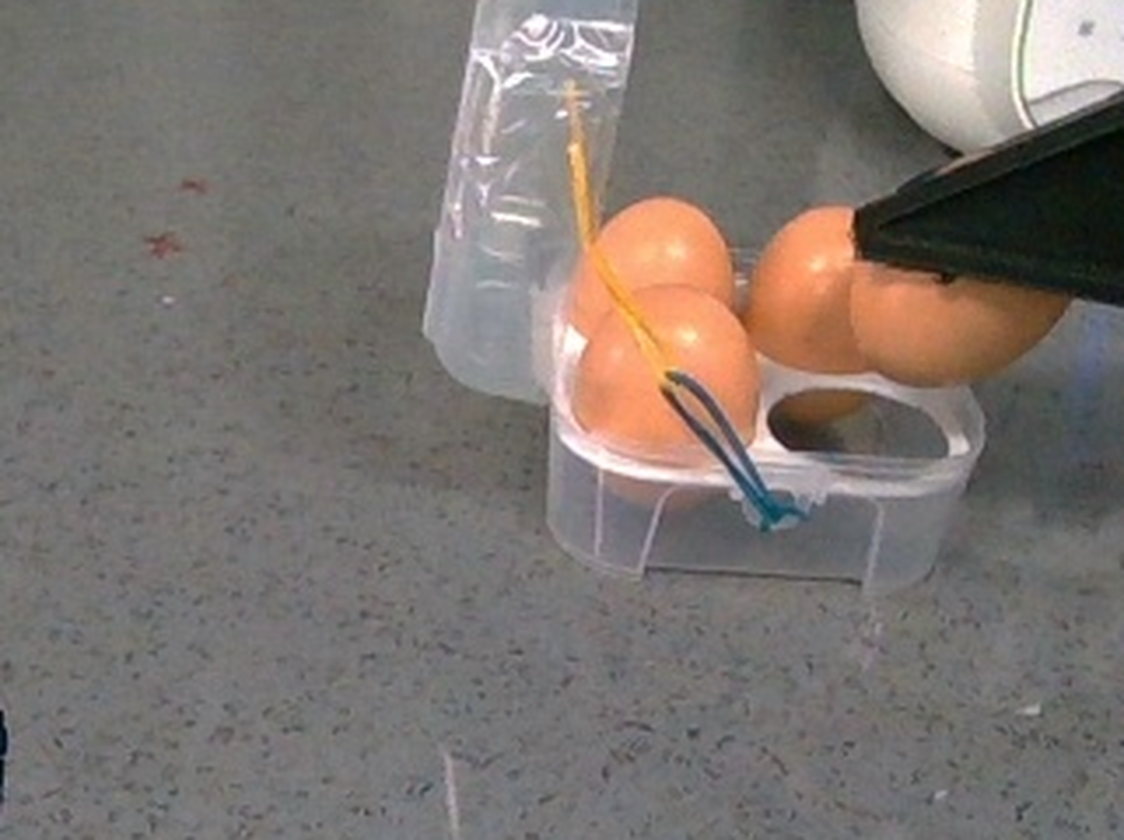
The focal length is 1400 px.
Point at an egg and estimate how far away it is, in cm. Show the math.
Pixel: (933, 330)
Edge pixels: (854, 318), (1034, 345)
Size in the image = sqrt((1034 - 854)**2 + (345 - 318)**2) = 182 px
Physical size ~ 3.8 cm
Depth = focal length * physical size / size in the image = 1400 * 3.8 / 182 = 29.2 cm
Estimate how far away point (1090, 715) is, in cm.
29.4
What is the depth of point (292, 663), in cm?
29.5
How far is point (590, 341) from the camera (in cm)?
31.8
